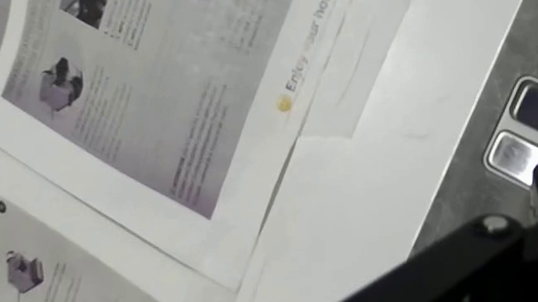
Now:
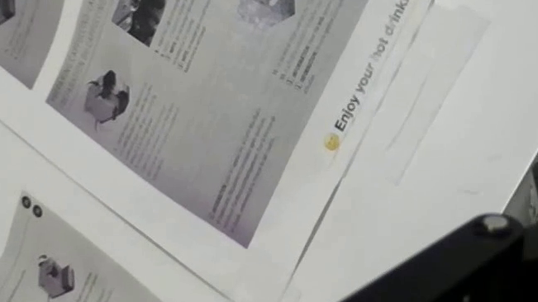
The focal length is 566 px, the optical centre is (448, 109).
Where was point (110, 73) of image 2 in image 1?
[62, 60]
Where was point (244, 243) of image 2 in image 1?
[207, 213]
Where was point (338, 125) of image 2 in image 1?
[289, 86]
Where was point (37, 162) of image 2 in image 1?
out of view
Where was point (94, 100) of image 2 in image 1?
[49, 89]
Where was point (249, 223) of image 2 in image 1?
[210, 193]
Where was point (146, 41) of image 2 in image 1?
[95, 24]
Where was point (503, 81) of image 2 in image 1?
[443, 23]
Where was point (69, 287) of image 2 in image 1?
[38, 280]
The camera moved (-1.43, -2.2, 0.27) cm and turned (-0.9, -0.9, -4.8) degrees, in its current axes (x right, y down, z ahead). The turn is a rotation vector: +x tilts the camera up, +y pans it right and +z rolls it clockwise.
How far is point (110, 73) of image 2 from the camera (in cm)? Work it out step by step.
Match in image 1: (62, 60)
Lens distortion: small
Corrected for the turn = (62, 60) rotated by (0.9, 0.9, 4.8) degrees = (80, 20)
Parallax in y = 20 - 73 = -53 px
Pixels from centre = 20 - 109 = -89 px
Depth = (focal length * move down - pixels from centre * move ahead) / parallax = (566 * (-2.2) - (-89) * 0.27) / (-53) = (-1245.2 - (-24.03)) / (-53) = -1221.17 / (-53) = 23.0 cm
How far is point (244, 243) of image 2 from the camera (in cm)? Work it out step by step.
Match in image 1: (207, 213)
Lens distortion: small
Corrected for the turn = (207, 213) rotated by (0.9, 0.9, 4.8) degrees = (211, 183)
Parallax in y = 183 - 243 = -60 px
Pixels from centre = 183 - 109 = 74 px
Depth = (focal length * move down - pixels from centre * move ahead) / parallax = (566 * (-2.2) - 74 * 0.27) / (-60) = (-1245.2 - 19.98) / (-60) = -1265.18 / (-60) = 21.1 cm
